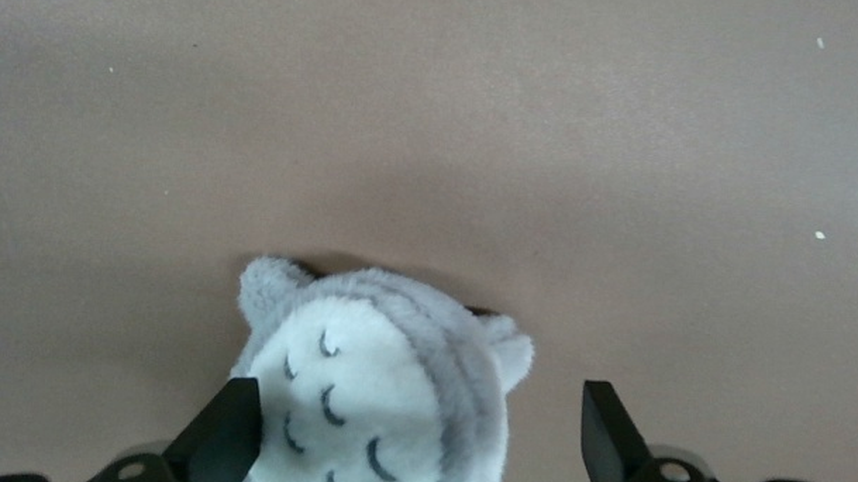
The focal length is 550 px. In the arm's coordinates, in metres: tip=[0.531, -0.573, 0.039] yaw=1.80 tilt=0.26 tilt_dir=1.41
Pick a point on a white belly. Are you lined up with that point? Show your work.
White belly: pixel (369, 424)
Going straight down, the gripper lands at: (421, 411)
Offset right in the picture ≈ -0.017 m
Offset up in the picture ≈ 0.011 m (as if seen from straight overhead; perspective puts the point's pixel below the landing spot)
Picture right, in the arm's axes = (cos(yaw), sin(yaw)) = (cos(1.80), sin(1.80)) = (-0.227, 0.974)
Picture up, in the arm's axes = (-sin(yaw), cos(yaw)) = (-0.974, -0.227)
Move = offset right × picture right + offset up × picture up = -0.017 × (-0.227, 0.974) + 0.011 × (-0.974, -0.227) = (-0.007, -0.019) m
Goal = tip + move = (0.531, -0.573) + (-0.007, -0.019) = (0.524, -0.592) m
Length of the move = √((-0.007)² + (-0.019)²) = 0.02025 m
Lined up (within 0.02 m)? 0.02025 ≥ 0.02, so no
